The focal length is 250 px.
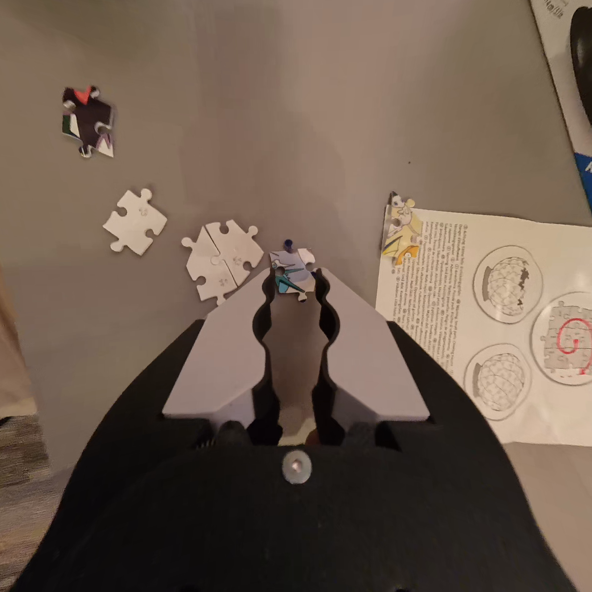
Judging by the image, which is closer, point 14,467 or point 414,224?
point 414,224

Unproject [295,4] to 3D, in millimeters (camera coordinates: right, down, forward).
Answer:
(0, -176, 150)

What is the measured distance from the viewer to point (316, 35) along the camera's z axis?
0.152 meters

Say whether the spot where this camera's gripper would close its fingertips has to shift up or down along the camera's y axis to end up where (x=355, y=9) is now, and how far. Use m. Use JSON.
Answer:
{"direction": "up", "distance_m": 0.161}

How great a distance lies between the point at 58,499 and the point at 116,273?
1158mm

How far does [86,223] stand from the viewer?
0.147 meters

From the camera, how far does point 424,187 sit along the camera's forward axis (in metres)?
0.160

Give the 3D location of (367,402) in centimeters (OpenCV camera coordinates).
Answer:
(1.9, 2.8, 6.6)

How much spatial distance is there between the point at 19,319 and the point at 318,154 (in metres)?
0.205

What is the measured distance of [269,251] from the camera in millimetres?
155

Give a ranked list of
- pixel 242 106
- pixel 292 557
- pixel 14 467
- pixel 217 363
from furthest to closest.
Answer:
pixel 14 467 > pixel 242 106 > pixel 217 363 > pixel 292 557

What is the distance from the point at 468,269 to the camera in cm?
16.3

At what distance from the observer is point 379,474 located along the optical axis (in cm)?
4.9

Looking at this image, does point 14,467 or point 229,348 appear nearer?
point 229,348

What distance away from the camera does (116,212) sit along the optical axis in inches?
5.75

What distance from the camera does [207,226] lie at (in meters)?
0.150

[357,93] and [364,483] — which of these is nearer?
[364,483]

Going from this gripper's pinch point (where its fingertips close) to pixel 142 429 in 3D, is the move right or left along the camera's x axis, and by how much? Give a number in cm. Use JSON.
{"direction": "left", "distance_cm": 3.7}

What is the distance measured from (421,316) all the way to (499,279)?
2.28 inches

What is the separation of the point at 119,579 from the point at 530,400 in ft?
0.754

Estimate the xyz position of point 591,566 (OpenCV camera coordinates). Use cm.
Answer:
(20.8, 19.1, 17.5)

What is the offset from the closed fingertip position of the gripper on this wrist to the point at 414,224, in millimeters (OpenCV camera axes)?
(74, -30, 5)

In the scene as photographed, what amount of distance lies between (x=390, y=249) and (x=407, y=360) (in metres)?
0.095

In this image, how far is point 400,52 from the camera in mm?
156

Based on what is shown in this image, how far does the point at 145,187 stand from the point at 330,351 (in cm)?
14.7

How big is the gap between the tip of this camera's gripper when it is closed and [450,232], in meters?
0.104

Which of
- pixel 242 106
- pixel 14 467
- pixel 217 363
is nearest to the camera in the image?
pixel 217 363
